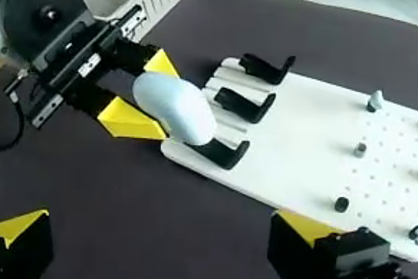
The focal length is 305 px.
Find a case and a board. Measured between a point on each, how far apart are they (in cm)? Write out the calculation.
Case: at (175, 107), depth ~ 16.6 cm
Board: at (302, 143), depth ~ 28.4 cm
Offset across the image ~ 13.5 cm
Depth offset = 28.4 - 16.6 = 11.8 cm
Distance = sqrt(offset across the image**2 + depth offset**2) = sqrt(13.5**2 + 11.8**2) = 17.9 cm
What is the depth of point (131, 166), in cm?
34.0
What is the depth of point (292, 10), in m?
0.44
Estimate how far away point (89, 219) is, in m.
0.31
